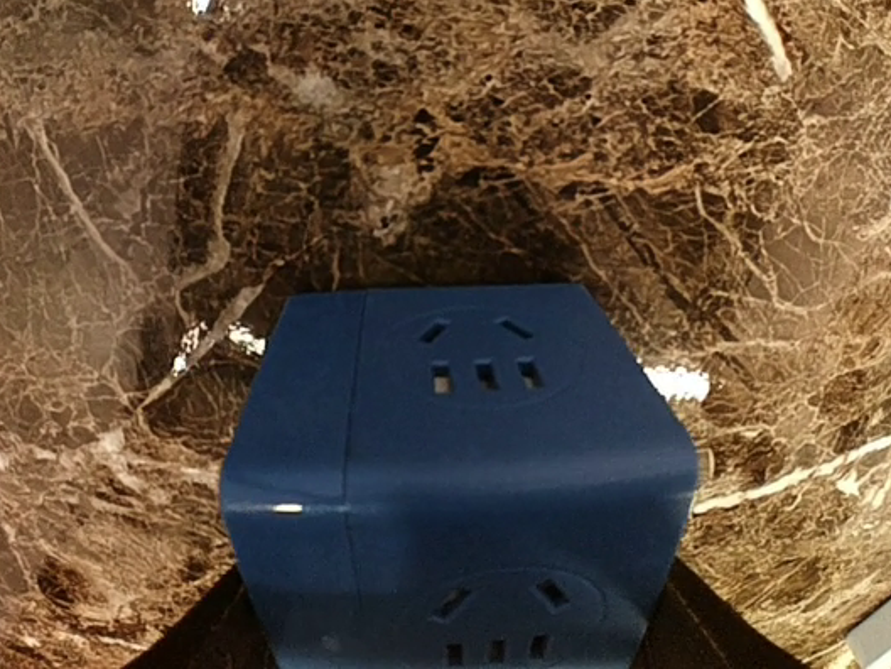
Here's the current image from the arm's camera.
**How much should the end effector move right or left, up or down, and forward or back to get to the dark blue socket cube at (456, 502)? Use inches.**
0.1 left, 1.4 up, 0.6 back

